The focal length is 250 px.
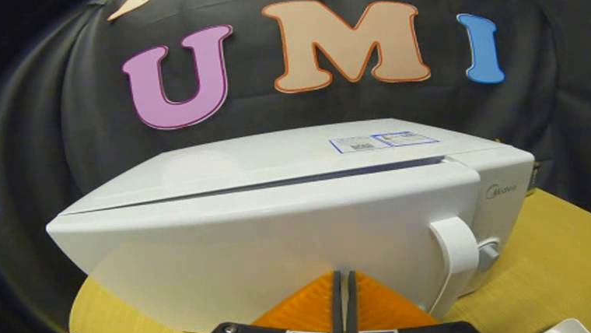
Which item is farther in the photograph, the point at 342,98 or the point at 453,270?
the point at 342,98

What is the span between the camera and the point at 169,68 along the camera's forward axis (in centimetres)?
47.0

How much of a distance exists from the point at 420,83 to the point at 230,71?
1.341 feet

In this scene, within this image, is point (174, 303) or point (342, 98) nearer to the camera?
point (174, 303)

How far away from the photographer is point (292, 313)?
93mm

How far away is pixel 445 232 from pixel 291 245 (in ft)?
0.274

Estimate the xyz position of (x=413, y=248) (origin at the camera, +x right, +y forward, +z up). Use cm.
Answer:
(6.7, 12.5, -5.4)

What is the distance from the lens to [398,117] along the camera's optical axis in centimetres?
51.0

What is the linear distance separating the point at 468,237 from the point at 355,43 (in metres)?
0.476

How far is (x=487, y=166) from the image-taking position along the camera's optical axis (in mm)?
119

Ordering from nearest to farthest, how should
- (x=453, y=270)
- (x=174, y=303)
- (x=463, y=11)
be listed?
(x=453, y=270) < (x=174, y=303) < (x=463, y=11)

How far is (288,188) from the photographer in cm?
12.7

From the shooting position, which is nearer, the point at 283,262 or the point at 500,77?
the point at 283,262

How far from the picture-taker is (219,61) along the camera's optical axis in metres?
0.463

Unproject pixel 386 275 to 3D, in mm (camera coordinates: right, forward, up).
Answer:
(54, 133, -77)

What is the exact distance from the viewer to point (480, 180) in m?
0.121

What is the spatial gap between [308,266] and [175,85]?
527 mm

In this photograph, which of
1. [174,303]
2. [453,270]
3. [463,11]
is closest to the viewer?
[453,270]

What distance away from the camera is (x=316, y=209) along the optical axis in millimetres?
114

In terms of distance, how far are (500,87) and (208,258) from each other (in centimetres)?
73.7

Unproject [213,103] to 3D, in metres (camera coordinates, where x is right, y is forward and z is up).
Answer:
(-0.179, 0.499, 0.153)

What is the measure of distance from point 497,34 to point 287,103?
59.9cm

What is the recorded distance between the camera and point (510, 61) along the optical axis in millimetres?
430
